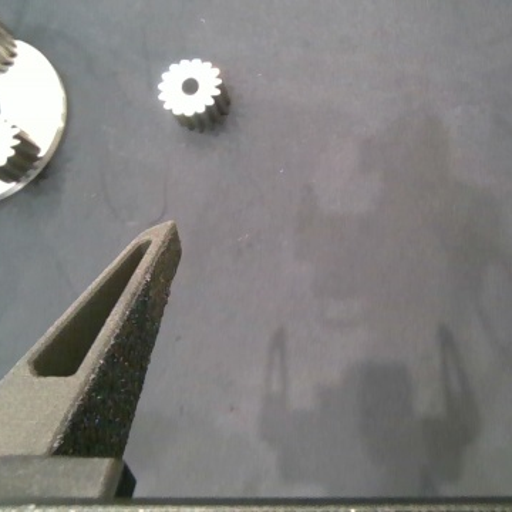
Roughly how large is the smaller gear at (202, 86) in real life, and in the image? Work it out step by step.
Actual size ≈ 4.1 cm
Edges: (175, 114), (218, 71)
Size in pixels = sqrt((218 - 175)^2 + (114 - 71)^2) = 61 px
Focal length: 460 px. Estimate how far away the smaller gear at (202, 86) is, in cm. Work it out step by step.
Distance = focal length * actual size / size in pixels = 460 * 4.1 / 61 = 30.9 cm
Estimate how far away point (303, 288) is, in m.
0.30
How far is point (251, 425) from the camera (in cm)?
28.9
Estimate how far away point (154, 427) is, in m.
0.29
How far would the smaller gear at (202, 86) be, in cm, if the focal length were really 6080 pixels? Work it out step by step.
Distance = focal length * actual size / size in pixels = 6080 * 4.1 / 61 = 408.7 cm
